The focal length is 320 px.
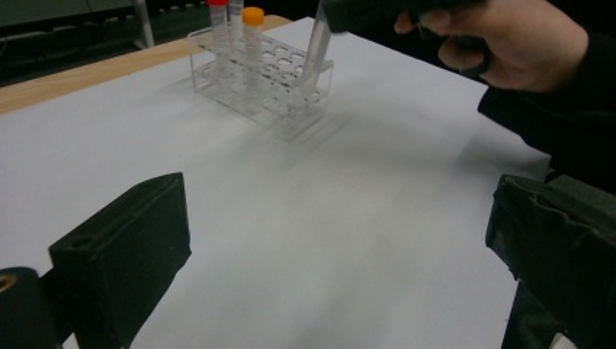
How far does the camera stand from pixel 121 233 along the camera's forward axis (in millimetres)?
63

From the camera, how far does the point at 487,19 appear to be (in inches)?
8.74

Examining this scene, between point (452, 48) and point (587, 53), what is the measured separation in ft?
0.325

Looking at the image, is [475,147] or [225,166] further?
[475,147]

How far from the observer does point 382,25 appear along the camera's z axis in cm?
86.9

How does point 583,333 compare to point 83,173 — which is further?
point 83,173

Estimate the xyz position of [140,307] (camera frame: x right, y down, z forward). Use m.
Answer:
(-0.037, 0.030, 0.070)

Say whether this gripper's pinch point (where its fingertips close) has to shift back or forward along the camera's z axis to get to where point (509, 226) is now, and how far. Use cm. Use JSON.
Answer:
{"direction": "back", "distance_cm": 3.5}

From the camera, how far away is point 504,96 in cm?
32.4

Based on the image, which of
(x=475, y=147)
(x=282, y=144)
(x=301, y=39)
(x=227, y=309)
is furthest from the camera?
(x=301, y=39)

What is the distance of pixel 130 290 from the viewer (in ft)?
0.217

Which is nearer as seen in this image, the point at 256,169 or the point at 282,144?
the point at 256,169

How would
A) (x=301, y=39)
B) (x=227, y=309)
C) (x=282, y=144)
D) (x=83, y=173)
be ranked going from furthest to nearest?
(x=301, y=39) > (x=282, y=144) > (x=83, y=173) > (x=227, y=309)

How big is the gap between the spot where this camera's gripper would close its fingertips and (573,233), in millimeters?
67

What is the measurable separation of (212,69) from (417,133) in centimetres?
27.5

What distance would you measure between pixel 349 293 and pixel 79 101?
1.223 ft

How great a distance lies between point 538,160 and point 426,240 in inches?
8.89

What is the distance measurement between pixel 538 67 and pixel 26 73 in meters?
1.964

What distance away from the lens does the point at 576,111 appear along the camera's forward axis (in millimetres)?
273

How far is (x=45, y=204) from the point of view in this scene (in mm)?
263

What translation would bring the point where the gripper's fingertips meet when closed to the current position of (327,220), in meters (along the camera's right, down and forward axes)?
(0.008, 0.034, 0.175)

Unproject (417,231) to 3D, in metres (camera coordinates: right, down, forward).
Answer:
(0.101, 0.052, 0.290)

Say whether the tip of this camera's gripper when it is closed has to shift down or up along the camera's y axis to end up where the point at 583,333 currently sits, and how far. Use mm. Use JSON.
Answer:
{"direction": "down", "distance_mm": 23}

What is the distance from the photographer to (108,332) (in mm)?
61

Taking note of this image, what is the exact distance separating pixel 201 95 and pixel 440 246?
332 millimetres

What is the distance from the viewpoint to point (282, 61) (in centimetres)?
35.5

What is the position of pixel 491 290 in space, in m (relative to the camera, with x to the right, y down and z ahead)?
(0.150, 0.094, 0.255)
